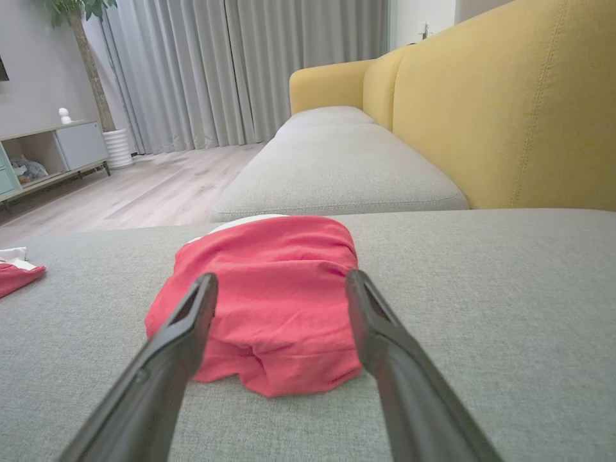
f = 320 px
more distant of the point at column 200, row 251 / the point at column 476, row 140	the point at column 476, row 140
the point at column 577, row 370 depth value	20.9 cm
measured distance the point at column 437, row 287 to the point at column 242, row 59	376.9 cm
